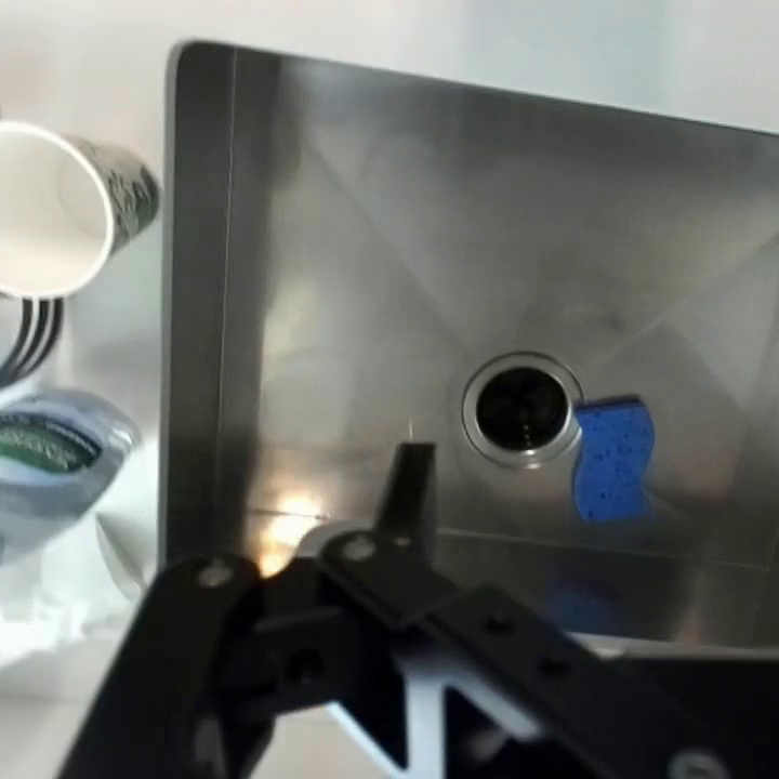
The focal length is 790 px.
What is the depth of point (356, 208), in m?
0.68
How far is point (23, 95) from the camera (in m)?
0.48
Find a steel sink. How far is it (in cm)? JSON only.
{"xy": [668, 215], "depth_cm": 69.8}
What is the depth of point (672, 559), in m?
0.82
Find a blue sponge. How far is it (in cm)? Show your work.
Location: (612, 460)
Endpoints: (609, 520), (616, 399)
Apparent span = sqrt((616 - 609)^2 + (520 - 399)^2) = 121 px
True span: about 12.2 cm
Distance from the camera = focal length * true span / apparent span = 790 * 12.2 / 121 = 79.7 cm
